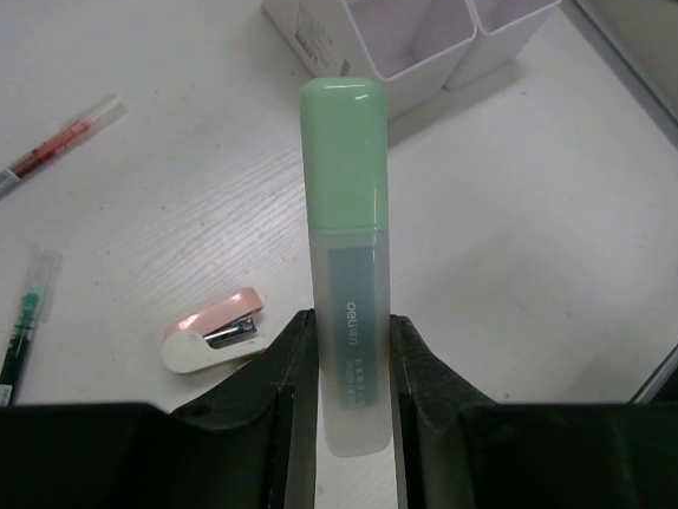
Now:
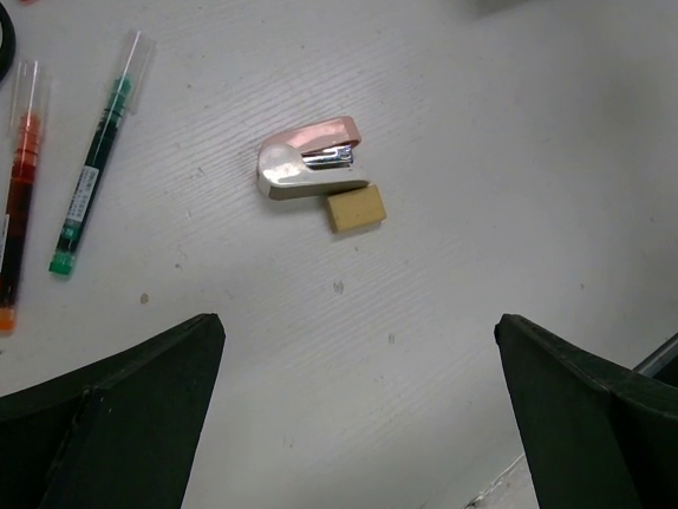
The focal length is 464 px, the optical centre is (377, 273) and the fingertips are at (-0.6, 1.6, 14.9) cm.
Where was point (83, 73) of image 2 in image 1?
out of view
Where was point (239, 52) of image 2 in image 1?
[142, 241]
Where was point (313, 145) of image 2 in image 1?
[215, 325]
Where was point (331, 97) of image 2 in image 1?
[234, 265]
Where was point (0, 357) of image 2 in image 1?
out of view
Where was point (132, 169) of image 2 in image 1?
[48, 373]
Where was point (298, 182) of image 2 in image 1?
[200, 365]
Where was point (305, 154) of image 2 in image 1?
[208, 333]
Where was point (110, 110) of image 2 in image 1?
[21, 327]
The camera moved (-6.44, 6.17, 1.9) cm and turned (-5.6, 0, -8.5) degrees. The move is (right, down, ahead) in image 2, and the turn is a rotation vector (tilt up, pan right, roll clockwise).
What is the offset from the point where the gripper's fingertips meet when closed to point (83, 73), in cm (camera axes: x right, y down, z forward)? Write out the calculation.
Match in image 1: out of view, so can't triangulate
Depth by eye ≈ 25.4 cm
Right of the camera ≈ -16.4 cm
Down from the camera ≈ -11.1 cm
From the fingertips = (right, down, depth) - fingertips = (-16.4, -11.1, 25.4) - (-0.6, 1.6, 14.9) = (-15.8, -12.7, 10.5) cm
Would the fingertips close on that exact spot? no
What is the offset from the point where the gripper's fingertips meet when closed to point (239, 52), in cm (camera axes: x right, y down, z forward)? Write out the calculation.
Match in image 1: (142, 241)
Lens distortion: small
With the camera's turn undone = (142, 241) rotated by (5.6, 0, 8.5) degrees = (149, 160)
Parallax in y = 160 - 52 = 108 px
Pixels from centre = 160 - 273 = -113 px
Depth = (focal length × move down - pixels from centre × move ahead) / parallax = (464 × 6.17 - (-113) × 1.9) / 108 = (2862.88 - (-214.7)) / 108 = 3077.58 / 108 = 28.5 cm
Right of the camera ≈ -8.6 cm
Down from the camera ≈ -13.7 cm
From the fingertips = (right, down, depth) - fingertips = (-8.6, -13.7, 28.5) - (-0.6, 1.6, 14.9) = (-8.0, -15.3, 13.6) cm
Would the fingertips close on that exact spot? no
